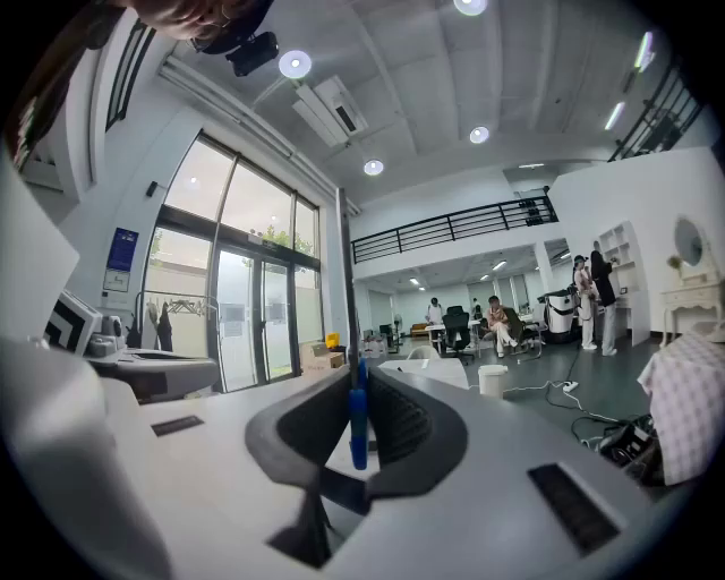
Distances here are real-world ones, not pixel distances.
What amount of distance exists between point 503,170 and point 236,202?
660.2 cm

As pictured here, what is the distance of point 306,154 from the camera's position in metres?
3.88

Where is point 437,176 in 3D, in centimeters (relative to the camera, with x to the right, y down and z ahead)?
(216.7, -320.7, 421.6)

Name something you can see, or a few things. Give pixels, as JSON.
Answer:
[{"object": "scissors", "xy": [357, 421]}]

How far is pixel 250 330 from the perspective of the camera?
2.42 meters

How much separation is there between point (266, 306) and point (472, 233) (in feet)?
16.09

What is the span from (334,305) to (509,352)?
398.5 centimetres

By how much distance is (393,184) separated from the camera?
4.85 meters

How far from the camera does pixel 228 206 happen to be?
7.581 feet

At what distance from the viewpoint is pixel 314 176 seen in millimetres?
3701

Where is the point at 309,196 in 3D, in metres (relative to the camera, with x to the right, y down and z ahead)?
(-1.420, -2.385, 4.107)

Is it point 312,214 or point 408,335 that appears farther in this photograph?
point 408,335

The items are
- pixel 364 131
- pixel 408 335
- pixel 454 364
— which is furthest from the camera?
pixel 408 335

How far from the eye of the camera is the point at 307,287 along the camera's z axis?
12.645 ft

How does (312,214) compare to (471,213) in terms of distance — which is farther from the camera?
(312,214)

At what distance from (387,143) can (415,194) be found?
167.0 cm

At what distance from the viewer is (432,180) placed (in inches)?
171.36

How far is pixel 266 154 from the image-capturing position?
107.71 inches
